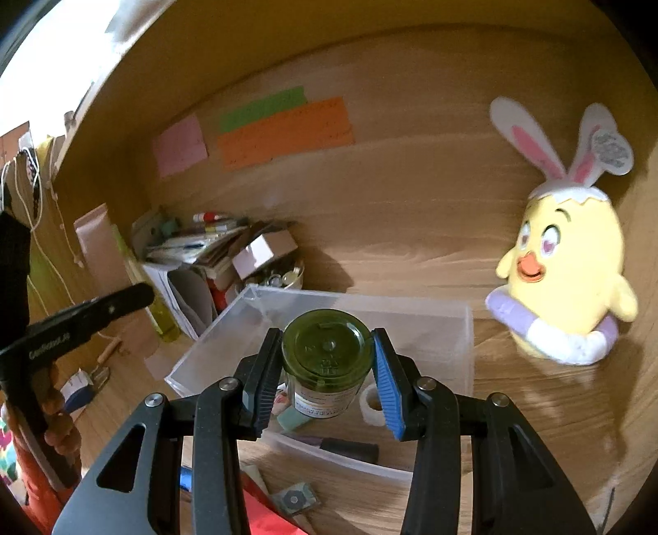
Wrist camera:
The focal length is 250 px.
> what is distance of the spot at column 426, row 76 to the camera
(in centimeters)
20.2 cm
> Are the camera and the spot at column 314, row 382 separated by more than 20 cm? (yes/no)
no
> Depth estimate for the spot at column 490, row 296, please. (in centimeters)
22.9 cm
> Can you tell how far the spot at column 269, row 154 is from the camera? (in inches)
12.8 in
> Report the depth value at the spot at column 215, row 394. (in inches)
2.8 in
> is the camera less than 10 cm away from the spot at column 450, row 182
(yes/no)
no
